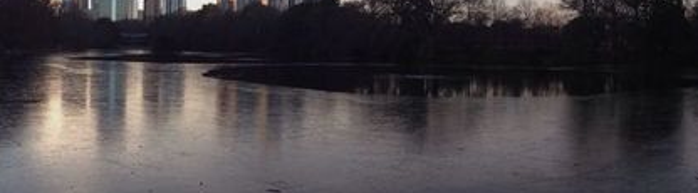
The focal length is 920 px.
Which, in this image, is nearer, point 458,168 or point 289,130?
point 458,168

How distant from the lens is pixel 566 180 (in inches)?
414

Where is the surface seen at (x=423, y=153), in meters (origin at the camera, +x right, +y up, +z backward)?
(1.01, -0.78, -12.75)

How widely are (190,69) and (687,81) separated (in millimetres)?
22506

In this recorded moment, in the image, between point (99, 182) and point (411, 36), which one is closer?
point (99, 182)

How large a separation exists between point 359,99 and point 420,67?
1274 inches

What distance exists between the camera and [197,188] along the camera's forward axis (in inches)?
373

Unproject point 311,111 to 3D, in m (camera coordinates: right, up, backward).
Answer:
(-0.82, -0.32, -19.54)

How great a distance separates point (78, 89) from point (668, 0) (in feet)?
170

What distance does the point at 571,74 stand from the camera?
47432mm

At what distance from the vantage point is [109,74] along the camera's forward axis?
37284 millimetres

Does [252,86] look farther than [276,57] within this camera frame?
No

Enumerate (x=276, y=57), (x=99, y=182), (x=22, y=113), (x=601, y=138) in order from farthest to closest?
1. (x=276, y=57)
2. (x=22, y=113)
3. (x=601, y=138)
4. (x=99, y=182)

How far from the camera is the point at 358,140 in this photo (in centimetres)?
1425

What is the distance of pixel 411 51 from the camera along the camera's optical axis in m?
76.8

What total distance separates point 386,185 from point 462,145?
4.13 metres

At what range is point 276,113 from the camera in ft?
62.1

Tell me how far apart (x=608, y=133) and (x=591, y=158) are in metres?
3.64

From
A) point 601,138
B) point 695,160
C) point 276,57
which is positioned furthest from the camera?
point 276,57

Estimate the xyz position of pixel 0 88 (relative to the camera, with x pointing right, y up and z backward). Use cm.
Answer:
(-1024, 24, -2658)

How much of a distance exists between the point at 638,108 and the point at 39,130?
13.9m

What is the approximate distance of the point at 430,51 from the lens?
75.1 meters

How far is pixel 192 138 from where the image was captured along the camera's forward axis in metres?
14.1
